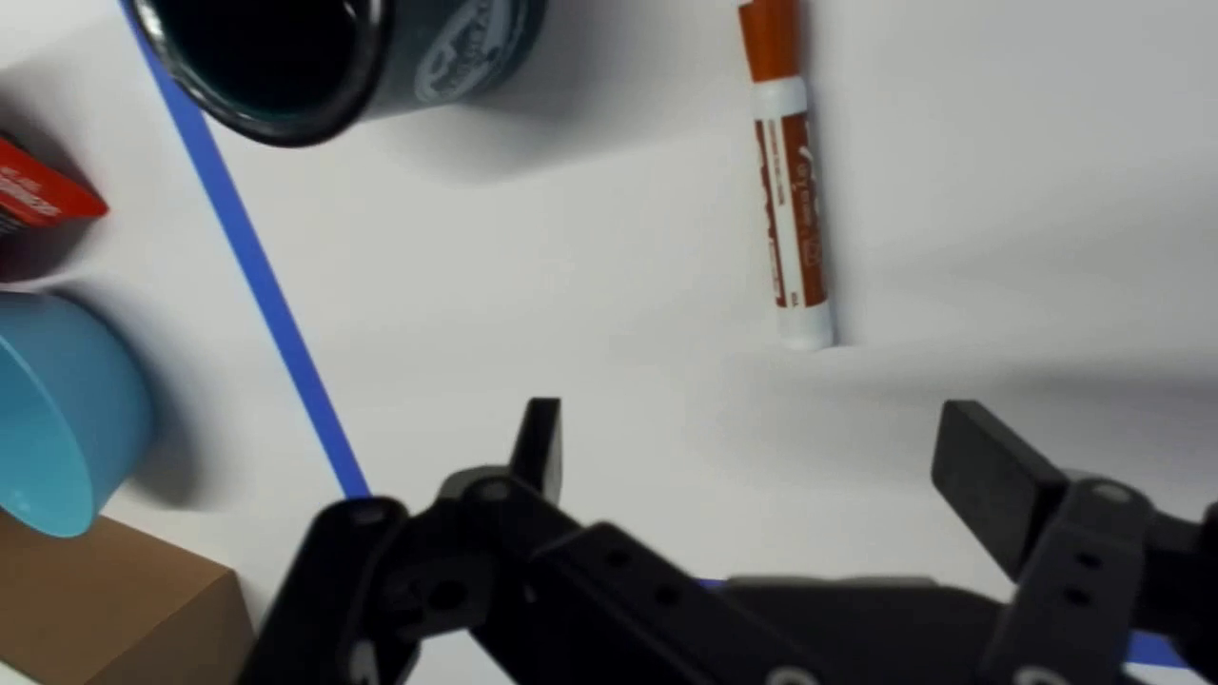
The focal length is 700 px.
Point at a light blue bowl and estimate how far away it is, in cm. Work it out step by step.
Location: (104, 401)
Opposite edges: (77, 303), (77, 536)
Span in pixels = 536 - 303 = 233 px
Real span ≈ 15.1 cm
Distance = focal length × real span / span in pixels = 700 × 15.1 / 233 = 45.4 cm
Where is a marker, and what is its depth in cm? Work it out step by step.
Location: (792, 201)
Opposite edges: (760, 176), (813, 171)
Span in pixels = √((813 - 760)² + (176 - 171)²) = 53 px
Real span ≈ 1.7 cm
Distance = focal length × real span / span in pixels = 700 × 1.7 / 53 = 22.5 cm
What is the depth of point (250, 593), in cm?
54.1
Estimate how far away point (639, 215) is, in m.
0.278
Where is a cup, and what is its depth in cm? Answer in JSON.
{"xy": [467, 56], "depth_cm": 22.3}
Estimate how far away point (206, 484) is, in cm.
49.8
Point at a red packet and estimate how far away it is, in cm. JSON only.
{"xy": [43, 189], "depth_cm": 39.4}
